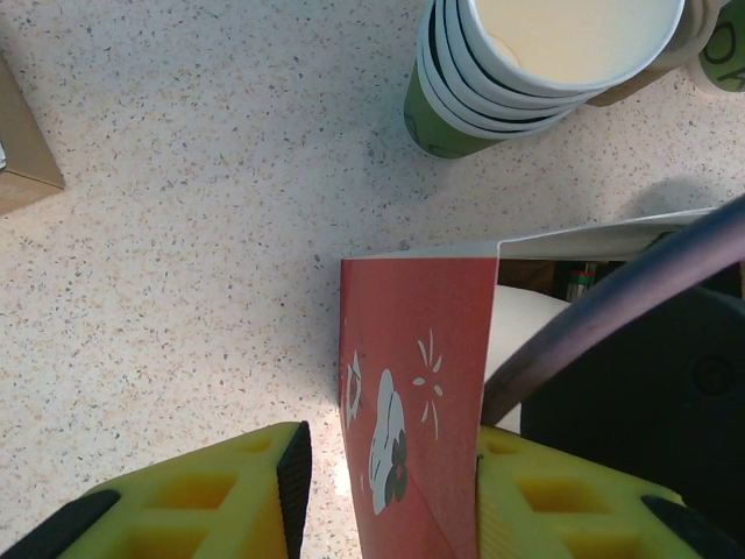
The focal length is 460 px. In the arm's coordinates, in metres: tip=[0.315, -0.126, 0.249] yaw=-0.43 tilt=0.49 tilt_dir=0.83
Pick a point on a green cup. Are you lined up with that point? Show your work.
Green cup: pixel (719, 69)
Where the gripper would land: (327, 324)
Error right in the image ≈ 0.288 m
Error up in the image ≈ 0.188 m
Image right, in the arm's axes = (cos(yaw), sin(yaw)) = (cos(-0.43), sin(-0.43)) = (0.909, -0.417)
Image up, in the arm's axes = (-sin(yaw), cos(yaw)) = (0.417, 0.909)
Move = error right · image right + error up · image up = 0.288 · (0.909, -0.417) + 0.188 · (0.417, 0.909) = (0.340, 0.051) m
Target = tip + move = (0.315, -0.126) + (0.340, 0.051) = (0.655, -0.075) m
Distance to move = √(0.340² + 0.051²) = 0.344 m
Lined up (within 0.02 m)? 0.344 ≥ 0.02, so no
